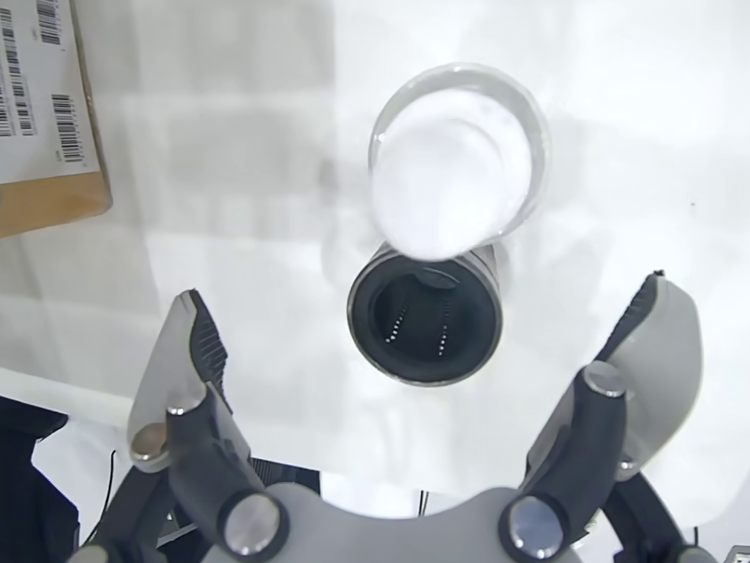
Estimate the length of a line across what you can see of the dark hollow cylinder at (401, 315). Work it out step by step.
Real size ≈ 5.1 cm
Edges: (347, 315), (501, 317)
Size in the image = √((501 − 347)² + (317 − 315)²) = 154 px
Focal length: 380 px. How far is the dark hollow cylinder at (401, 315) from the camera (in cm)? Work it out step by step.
Distance = focal length × real size / size in the image = 380 × 5.1 / 154 = 12.6 cm
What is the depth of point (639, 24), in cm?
13.8
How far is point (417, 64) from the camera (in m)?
0.158
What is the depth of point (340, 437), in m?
0.240
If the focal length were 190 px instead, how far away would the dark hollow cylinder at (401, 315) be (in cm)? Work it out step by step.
Distance = focal length × real size / size in the image = 190 × 5.1 / 154 = 6.3 cm
